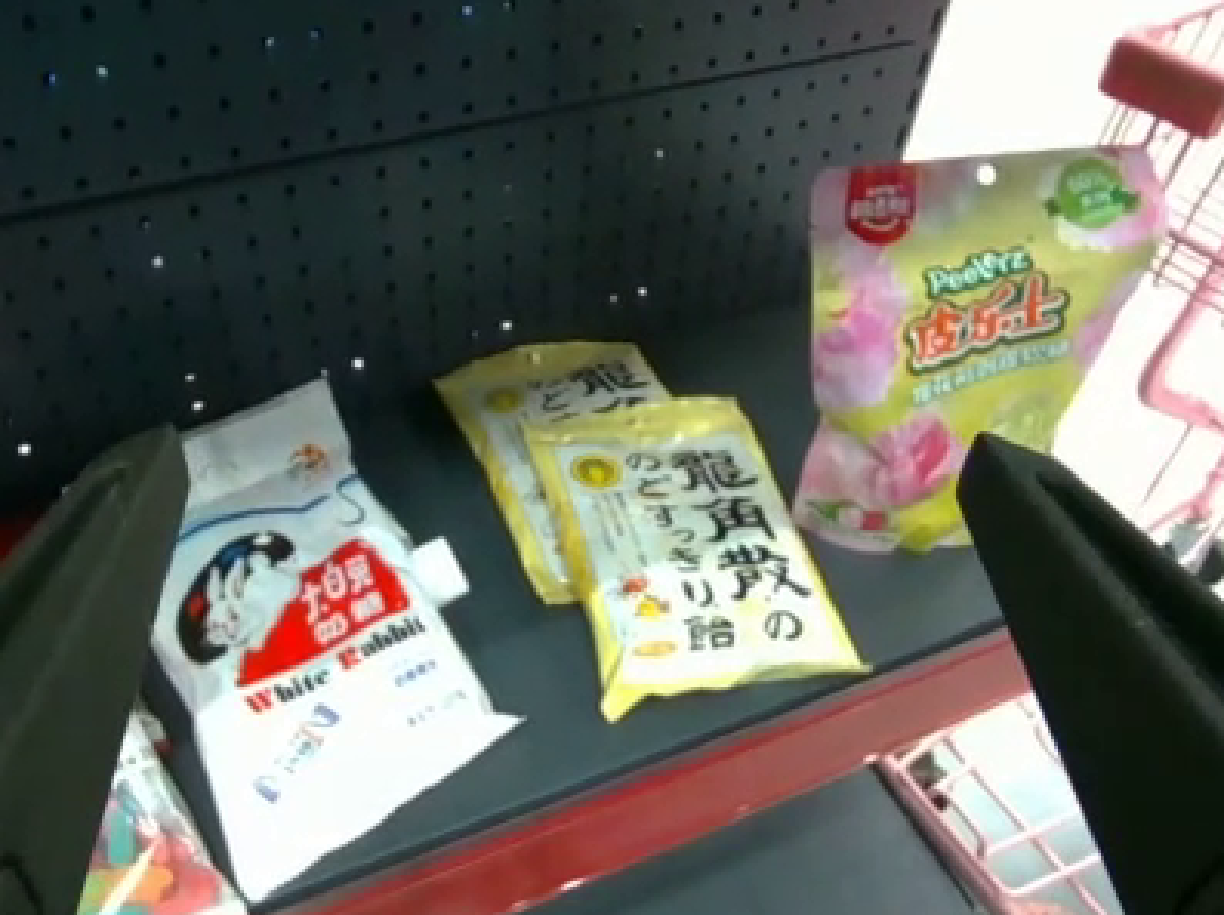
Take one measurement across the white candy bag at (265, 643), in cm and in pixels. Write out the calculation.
Real size ≈ 12.3 cm
Endpoints: (179, 693), (412, 561)
Size in the image = √((412 − 179)² + (693 − 561)²) = 268 px
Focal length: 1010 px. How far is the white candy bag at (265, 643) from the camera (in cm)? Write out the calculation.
Depth = focal length × real size ÷ size in the image = 1010 × 12.3 ÷ 268 = 46.4 cm
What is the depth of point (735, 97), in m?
0.59
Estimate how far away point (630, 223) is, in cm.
61.6
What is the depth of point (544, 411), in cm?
59.4
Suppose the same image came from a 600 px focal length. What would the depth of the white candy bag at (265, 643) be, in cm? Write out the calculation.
Depth = focal length × real size ÷ size in the image = 600 × 12.3 ÷ 268 = 27.5 cm
